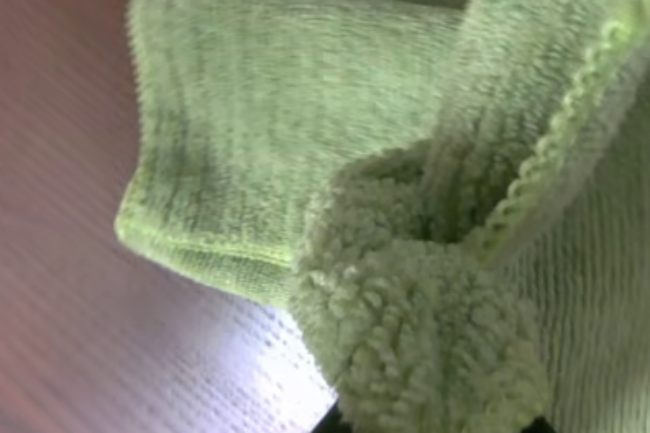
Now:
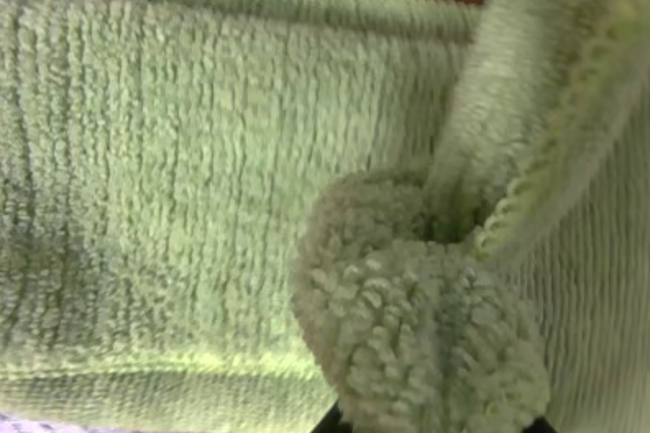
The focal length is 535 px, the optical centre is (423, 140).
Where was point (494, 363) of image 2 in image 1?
on the gripper
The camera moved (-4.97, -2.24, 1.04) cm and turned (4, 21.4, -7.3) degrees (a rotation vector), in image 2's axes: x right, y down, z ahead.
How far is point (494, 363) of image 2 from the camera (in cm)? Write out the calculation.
Same point in image 1: it moves with the camera, so can't triangulate
Depth by eye ≈ 6.9 cm
